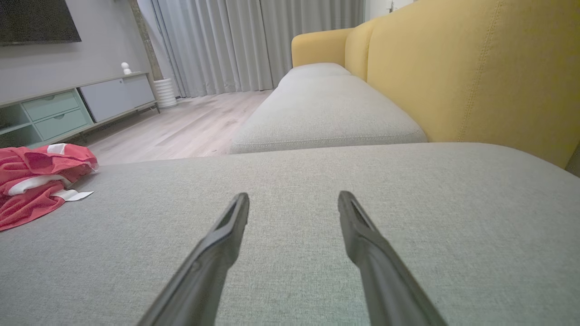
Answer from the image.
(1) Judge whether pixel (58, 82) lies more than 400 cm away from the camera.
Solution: no
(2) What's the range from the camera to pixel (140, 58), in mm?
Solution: Close to 2851 mm.
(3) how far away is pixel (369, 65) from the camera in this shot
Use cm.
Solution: The depth is 136.8 cm.
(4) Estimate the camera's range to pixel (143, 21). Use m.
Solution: Looks like 2.767 m.
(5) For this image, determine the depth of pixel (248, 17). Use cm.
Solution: Somewhere near 315.0 cm.
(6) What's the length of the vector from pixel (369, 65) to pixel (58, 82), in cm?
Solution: My estimate is 265.1 cm.
